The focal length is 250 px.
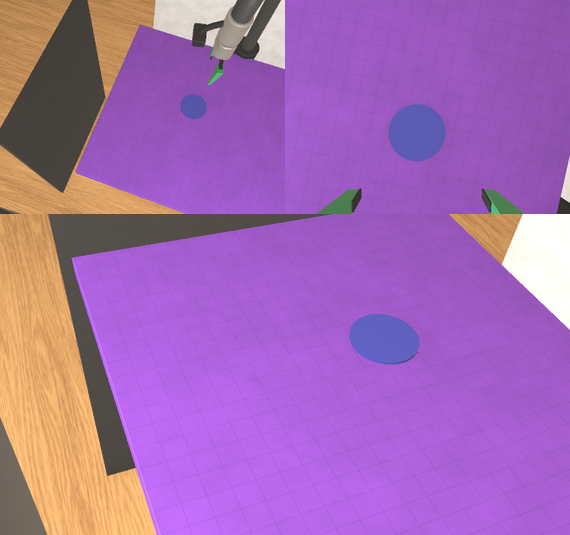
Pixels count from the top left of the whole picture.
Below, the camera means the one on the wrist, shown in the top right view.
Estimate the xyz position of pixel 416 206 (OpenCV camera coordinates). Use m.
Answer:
(-0.019, 0.162, 0.411)

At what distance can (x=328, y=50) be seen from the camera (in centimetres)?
39.3

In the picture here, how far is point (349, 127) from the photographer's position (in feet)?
1.310

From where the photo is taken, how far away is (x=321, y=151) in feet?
1.304

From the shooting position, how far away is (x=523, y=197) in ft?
1.387

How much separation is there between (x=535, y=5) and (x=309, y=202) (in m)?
0.483

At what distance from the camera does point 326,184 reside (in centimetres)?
40.0

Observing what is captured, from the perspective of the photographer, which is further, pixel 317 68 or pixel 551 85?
pixel 551 85

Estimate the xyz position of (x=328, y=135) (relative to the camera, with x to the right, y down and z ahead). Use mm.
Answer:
(-157, 45, 397)

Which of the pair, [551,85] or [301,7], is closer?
[301,7]

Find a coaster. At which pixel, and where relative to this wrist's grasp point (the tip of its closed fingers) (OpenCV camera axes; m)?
(417, 133), offset (-0.013, -0.010, 0.252)

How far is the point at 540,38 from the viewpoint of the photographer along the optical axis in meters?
0.415

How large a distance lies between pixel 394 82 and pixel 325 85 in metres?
0.108

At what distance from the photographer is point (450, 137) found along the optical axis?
41.1cm

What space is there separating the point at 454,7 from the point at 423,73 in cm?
11.7

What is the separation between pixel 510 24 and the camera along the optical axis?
1.348 feet
